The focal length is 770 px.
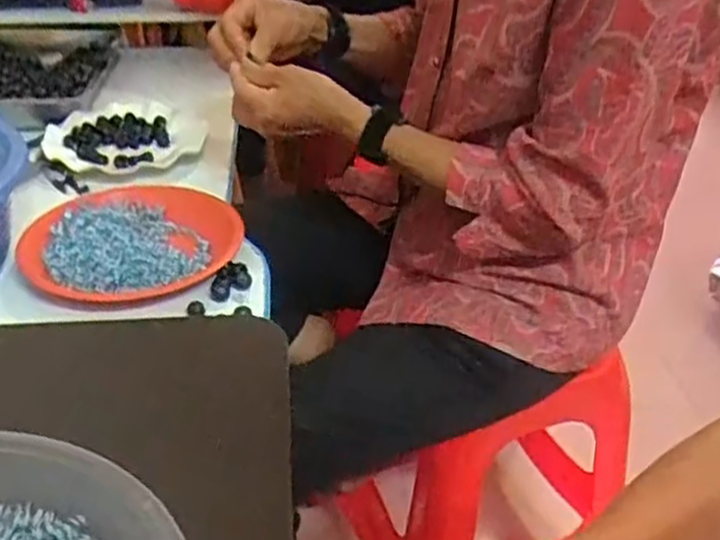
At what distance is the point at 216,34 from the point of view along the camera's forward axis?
842 mm

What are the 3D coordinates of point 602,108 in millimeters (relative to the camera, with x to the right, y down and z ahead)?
(195, -130, 617)

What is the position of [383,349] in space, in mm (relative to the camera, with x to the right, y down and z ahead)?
(23, 78, 760)

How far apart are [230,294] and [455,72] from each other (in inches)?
11.56

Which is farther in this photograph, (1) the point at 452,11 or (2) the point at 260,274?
(1) the point at 452,11

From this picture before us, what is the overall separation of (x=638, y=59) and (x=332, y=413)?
0.42 meters

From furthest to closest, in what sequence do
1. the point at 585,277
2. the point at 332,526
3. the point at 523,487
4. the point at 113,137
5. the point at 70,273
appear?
the point at 523,487 > the point at 332,526 > the point at 113,137 > the point at 585,277 > the point at 70,273

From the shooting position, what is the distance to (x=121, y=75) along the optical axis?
124.2 centimetres

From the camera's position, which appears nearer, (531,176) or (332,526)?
(531,176)

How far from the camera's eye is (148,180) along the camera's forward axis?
0.85 m

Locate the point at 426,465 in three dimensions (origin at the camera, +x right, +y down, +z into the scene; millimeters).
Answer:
(85, 248, 976)

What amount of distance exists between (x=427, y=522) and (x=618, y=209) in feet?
1.60

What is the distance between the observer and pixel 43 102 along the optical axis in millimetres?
980

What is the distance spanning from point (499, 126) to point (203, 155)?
1.198ft

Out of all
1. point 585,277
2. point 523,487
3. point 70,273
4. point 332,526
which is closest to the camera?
point 70,273

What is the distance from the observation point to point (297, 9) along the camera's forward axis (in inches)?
32.69

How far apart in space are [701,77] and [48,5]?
3.354 ft

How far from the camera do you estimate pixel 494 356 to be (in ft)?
2.47

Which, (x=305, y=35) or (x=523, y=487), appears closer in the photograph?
(x=305, y=35)

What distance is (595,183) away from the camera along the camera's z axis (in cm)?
64.8

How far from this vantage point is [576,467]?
114.7 centimetres

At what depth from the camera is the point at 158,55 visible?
4.129ft

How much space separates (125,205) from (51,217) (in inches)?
2.81
